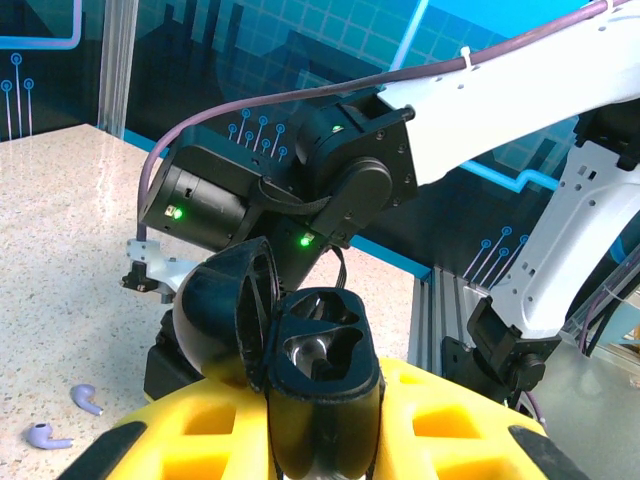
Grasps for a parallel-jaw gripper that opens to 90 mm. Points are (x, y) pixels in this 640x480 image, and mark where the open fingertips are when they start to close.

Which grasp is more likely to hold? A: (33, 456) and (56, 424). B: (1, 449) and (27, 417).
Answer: A

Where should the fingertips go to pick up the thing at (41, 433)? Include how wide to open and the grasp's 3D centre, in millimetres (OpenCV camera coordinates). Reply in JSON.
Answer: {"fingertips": [[32, 454], [53, 425]], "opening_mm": 23, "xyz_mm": [-215, 155, 299]}

